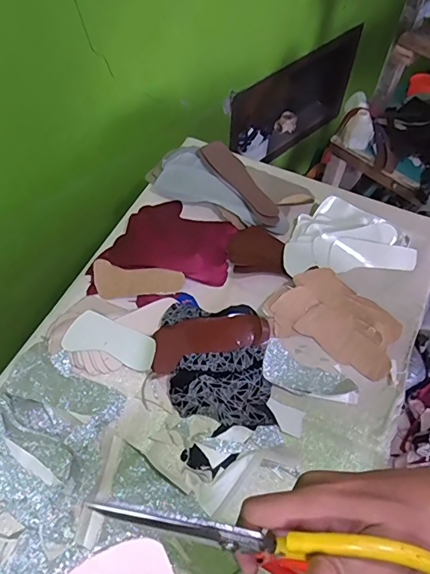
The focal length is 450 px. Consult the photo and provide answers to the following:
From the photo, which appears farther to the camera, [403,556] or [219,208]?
[219,208]

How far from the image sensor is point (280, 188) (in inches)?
37.84

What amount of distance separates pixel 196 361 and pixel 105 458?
0.198 metres

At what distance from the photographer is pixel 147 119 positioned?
3.901 feet

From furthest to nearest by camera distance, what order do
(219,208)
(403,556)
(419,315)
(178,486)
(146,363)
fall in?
(219,208) → (419,315) → (146,363) → (178,486) → (403,556)

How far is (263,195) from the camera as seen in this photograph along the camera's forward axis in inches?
37.37

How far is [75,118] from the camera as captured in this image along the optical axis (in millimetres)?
1045

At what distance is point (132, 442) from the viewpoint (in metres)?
0.688

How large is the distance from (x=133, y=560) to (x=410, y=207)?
118.3 centimetres

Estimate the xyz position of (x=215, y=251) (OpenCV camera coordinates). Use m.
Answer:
(0.001, -0.068, 0.873)

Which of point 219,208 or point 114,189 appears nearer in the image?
point 219,208

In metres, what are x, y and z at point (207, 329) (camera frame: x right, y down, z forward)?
(-0.013, 0.072, 0.757)

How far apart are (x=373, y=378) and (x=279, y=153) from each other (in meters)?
1.263

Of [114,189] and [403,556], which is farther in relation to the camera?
[114,189]

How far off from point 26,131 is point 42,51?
0.189 meters

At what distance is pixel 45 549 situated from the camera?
60.7cm

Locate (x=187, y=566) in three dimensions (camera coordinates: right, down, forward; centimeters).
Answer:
(-3.7, 37.4, 60.7)

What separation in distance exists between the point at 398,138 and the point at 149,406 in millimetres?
939

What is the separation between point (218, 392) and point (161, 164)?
0.516 metres

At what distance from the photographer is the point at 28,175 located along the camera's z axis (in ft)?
3.658

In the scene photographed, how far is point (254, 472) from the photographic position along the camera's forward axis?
66.2cm

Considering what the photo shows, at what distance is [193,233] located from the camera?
892mm

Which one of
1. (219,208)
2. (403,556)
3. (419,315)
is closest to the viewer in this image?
(403,556)
